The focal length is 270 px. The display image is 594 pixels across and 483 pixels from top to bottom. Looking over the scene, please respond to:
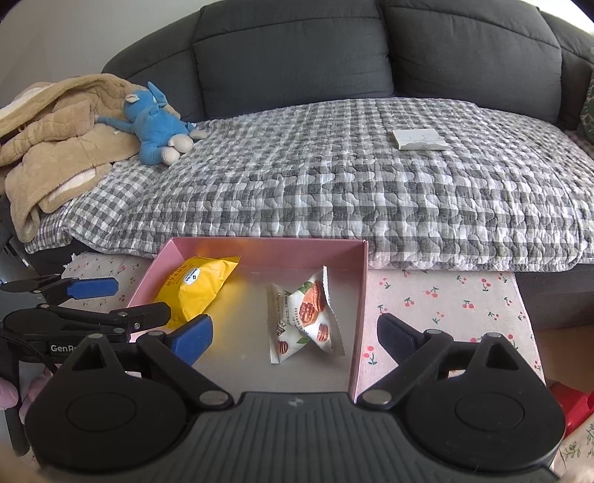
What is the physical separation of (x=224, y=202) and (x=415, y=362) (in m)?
0.345

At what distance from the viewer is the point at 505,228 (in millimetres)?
255

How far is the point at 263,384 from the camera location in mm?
234

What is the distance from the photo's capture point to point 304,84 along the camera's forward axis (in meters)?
0.634

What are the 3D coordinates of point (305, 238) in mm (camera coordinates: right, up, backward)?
(13, 17, -324)

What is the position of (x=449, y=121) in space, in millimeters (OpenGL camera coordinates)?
(315, 265, -451)

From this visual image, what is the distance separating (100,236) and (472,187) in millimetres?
630

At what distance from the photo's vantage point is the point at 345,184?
324 millimetres

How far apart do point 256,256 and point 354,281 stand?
0.117 meters

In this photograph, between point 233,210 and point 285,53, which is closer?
point 233,210

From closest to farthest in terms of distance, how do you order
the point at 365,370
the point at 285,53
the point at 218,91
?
the point at 365,370 → the point at 285,53 → the point at 218,91

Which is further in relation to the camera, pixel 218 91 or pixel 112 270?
pixel 218 91

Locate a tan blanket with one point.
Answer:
(48, 141)

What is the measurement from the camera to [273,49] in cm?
60.7

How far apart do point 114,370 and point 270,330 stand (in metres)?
0.204

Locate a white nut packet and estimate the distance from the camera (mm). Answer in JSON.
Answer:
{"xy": [303, 316], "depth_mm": 221}

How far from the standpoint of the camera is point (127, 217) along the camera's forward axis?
1.451ft

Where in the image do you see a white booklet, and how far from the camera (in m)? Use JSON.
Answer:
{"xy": [420, 139], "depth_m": 0.363}

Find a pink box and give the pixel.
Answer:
[359,294]

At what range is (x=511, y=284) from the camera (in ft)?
0.826

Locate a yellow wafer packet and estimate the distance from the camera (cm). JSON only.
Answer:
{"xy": [199, 286], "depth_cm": 28.5}

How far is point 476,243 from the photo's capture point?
0.265 m
